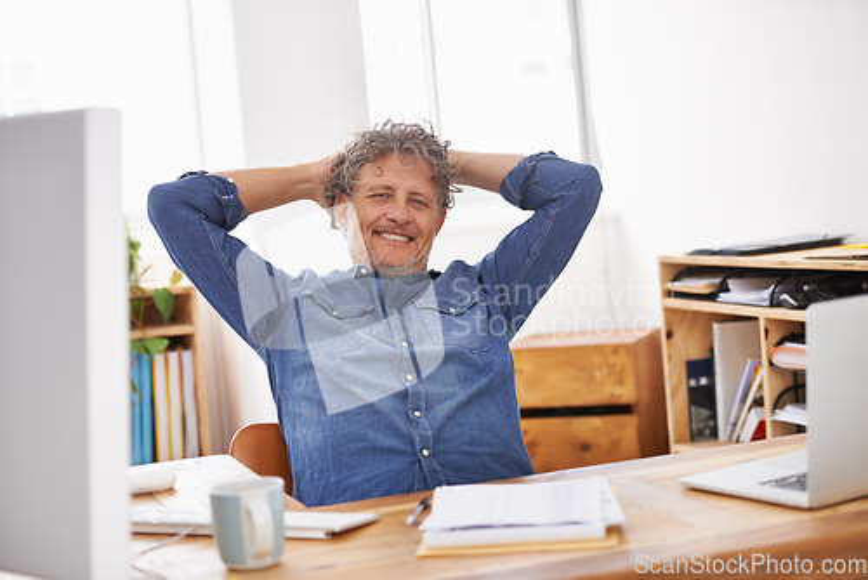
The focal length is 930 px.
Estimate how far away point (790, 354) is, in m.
2.516
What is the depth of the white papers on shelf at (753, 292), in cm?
272.7
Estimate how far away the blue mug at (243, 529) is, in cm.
98.0
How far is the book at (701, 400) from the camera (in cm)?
318.8
